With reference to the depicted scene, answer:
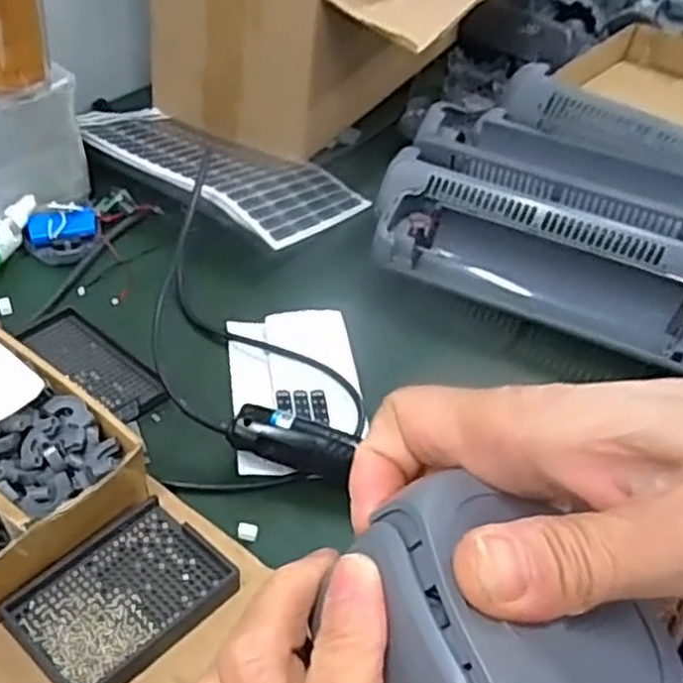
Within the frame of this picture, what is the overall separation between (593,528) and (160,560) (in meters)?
0.368

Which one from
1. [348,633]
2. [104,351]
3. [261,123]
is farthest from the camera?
[261,123]

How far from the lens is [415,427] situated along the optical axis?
0.678ft

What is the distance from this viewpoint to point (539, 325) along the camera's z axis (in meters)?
0.727

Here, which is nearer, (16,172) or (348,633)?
(348,633)

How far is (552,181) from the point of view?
80.1 centimetres

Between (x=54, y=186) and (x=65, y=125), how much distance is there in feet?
0.194

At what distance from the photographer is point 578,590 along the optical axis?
0.167 meters

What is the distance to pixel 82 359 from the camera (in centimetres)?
61.8

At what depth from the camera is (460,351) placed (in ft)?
2.456

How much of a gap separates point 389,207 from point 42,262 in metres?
0.332

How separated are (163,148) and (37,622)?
0.556 metres

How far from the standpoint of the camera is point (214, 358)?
0.654m

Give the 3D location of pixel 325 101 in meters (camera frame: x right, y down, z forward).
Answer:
(-0.028, -0.243, 0.883)

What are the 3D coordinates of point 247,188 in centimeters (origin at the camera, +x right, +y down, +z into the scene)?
(-10.1, -14.3, 78.9)

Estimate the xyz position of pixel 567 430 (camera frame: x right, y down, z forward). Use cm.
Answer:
(4.9, 2.2, 18.0)

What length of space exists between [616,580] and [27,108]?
71.2 cm

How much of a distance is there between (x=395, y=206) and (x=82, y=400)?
1.185ft

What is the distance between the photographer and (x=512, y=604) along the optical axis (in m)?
0.161

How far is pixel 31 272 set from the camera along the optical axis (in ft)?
2.335

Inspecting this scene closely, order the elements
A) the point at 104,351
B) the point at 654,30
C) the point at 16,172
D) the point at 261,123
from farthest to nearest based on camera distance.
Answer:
the point at 654,30
the point at 261,123
the point at 16,172
the point at 104,351
